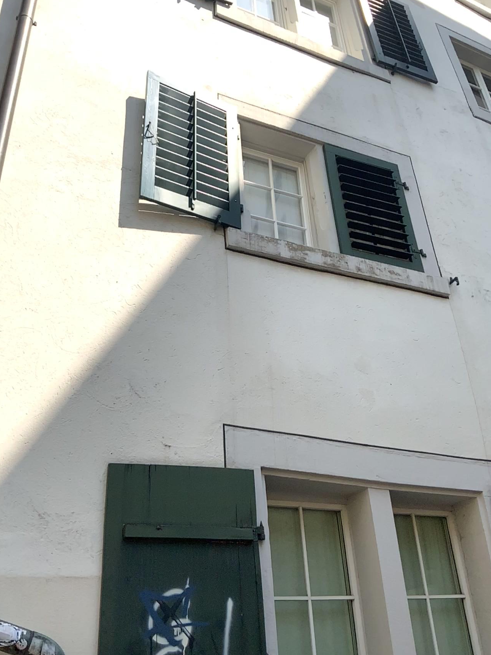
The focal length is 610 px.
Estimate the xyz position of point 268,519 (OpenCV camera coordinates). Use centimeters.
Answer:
(13, 110, 355)

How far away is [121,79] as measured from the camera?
4379mm

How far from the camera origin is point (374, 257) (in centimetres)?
477

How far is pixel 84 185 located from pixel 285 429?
1905 millimetres

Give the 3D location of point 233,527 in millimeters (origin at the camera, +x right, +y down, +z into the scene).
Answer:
(-57, 993, 3065)

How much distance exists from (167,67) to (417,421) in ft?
10.5

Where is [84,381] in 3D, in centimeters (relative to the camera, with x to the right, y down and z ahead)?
(-82, 27, 314)

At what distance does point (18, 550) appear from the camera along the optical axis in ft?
8.68

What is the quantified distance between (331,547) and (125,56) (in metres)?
3.68

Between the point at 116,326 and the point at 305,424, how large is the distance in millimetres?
1222

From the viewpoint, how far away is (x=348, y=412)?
375cm

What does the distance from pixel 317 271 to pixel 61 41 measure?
93.3 inches

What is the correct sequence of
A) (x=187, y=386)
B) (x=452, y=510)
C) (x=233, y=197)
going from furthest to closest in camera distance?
(x=233, y=197) > (x=452, y=510) > (x=187, y=386)

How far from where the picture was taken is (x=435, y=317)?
4.52 metres

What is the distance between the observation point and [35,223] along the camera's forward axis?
11.4 feet

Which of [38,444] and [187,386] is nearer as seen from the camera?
[38,444]

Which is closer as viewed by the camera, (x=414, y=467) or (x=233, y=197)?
(x=414, y=467)

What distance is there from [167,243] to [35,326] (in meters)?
1.03

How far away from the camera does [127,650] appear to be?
262cm

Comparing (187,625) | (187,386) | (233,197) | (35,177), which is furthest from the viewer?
(233,197)

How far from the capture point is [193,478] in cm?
309

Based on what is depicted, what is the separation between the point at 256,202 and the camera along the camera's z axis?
189 inches

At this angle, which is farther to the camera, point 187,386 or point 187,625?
point 187,386
